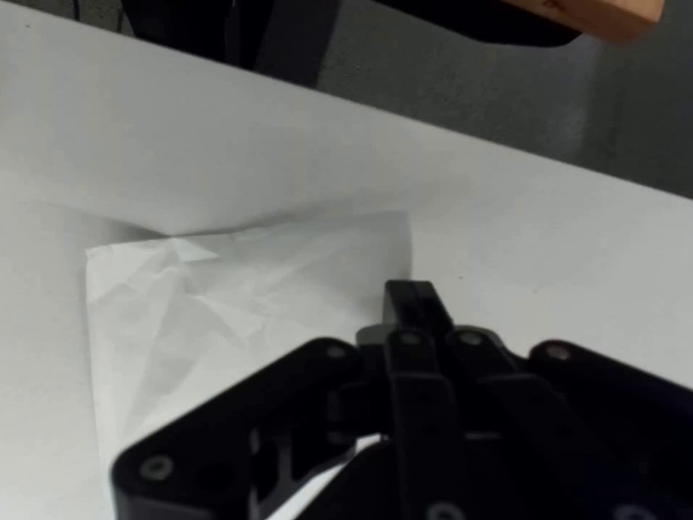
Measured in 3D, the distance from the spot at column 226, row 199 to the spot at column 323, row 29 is 38.1 inches.
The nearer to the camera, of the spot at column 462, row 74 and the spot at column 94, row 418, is the spot at column 94, row 418.
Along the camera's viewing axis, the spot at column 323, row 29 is 41.8 inches out.
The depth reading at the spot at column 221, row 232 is 7.9 inches.
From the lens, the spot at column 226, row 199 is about 7.9 inches away.
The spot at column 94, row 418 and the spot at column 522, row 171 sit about 7.7 inches from each other.
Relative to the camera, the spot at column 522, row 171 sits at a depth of 9.0 inches.
